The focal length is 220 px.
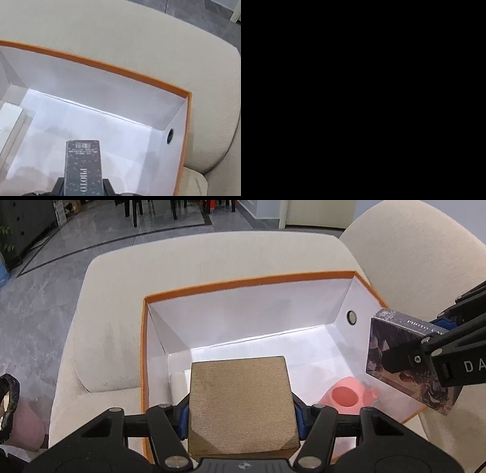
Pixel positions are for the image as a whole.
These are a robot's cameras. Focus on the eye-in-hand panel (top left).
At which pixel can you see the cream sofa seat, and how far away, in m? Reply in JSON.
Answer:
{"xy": [102, 16], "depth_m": 0.423}

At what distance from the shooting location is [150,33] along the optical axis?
1.370ft

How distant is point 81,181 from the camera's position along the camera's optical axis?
11.4 cm

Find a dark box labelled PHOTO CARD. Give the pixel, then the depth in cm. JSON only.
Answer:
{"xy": [84, 184], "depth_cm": 11.4}

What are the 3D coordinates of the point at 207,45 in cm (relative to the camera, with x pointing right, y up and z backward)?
(18.0, 11.1, -43.0)

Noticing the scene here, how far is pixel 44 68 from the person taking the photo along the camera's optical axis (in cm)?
31.1

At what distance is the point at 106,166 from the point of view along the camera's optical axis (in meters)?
0.318

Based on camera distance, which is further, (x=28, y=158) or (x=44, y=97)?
(x=44, y=97)

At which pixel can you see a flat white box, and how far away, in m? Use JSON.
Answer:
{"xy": [7, 119], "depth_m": 0.308}

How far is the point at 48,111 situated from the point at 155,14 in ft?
0.960

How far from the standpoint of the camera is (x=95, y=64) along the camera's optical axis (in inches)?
11.06

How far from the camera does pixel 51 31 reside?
0.398 m

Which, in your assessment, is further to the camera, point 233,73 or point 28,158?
point 233,73

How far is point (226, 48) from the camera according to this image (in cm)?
44.0

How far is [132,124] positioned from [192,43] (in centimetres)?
20.8

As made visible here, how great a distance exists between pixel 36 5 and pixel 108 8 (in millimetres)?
151

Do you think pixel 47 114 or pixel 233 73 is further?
pixel 233 73

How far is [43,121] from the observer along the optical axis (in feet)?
1.127

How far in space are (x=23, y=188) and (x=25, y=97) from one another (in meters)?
0.158

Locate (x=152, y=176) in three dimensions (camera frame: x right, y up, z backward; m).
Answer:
(0.049, -0.113, -0.314)
